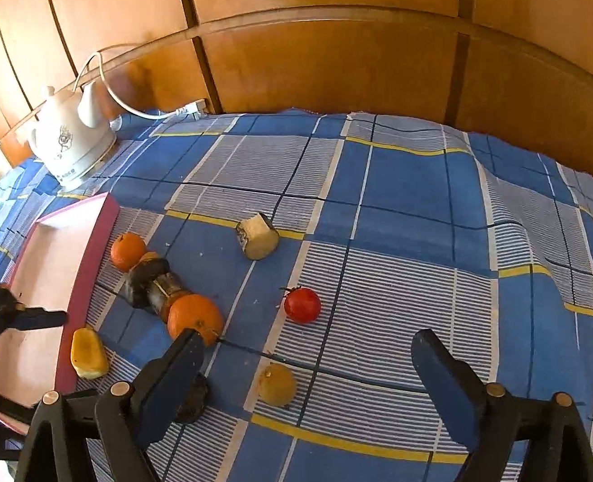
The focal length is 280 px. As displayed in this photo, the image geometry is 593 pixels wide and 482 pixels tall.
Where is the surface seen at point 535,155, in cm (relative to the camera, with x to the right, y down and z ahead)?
(35.8, -13.6, 28.9)

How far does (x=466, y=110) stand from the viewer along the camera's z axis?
0.318 m

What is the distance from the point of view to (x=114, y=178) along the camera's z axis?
36.0 centimetres

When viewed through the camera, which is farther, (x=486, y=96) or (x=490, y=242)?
(x=486, y=96)

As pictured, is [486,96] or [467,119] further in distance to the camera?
[467,119]

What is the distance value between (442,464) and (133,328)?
0.893 feet

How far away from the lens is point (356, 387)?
0.549 feet

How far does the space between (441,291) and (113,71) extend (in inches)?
26.55

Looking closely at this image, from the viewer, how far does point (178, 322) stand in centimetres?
17.8

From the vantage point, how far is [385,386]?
0.539ft

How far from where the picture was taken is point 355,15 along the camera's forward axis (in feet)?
0.875

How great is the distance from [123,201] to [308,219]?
256mm

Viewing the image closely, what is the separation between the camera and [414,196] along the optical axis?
263mm

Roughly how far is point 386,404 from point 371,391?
14 millimetres

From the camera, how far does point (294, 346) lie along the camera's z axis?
0.630 feet

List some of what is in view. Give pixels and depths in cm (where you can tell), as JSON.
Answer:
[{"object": "wood-panelled wall", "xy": [335, 26], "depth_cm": 28.8}, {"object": "white kettle", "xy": [69, 138]}, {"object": "red tomato", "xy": [302, 305], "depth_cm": 19.1}, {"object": "small yellow fruit", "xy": [277, 384], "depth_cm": 15.7}, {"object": "tray", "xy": [55, 260]}]

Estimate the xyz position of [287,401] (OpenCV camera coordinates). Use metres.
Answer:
(-0.007, 0.102, 0.156)

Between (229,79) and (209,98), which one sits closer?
(229,79)
